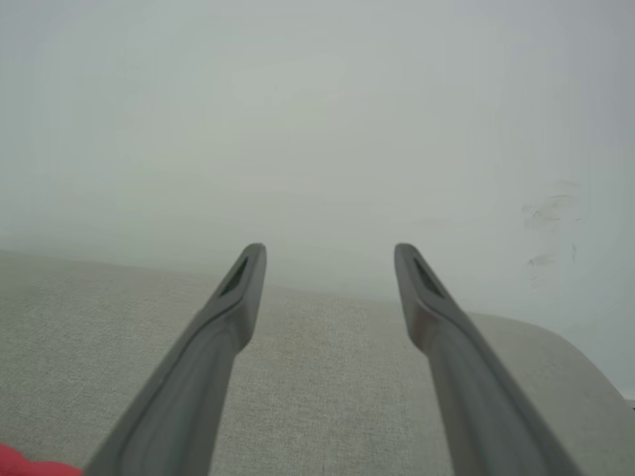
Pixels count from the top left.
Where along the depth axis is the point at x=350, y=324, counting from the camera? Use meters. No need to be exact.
0.39 meters
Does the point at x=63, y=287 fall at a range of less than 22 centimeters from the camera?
no
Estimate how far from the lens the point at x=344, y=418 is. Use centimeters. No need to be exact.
27 centimeters
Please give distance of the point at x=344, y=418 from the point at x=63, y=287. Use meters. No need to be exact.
0.39 meters
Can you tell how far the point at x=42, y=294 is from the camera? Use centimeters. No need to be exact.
40 centimeters
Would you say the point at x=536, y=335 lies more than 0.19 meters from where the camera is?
yes
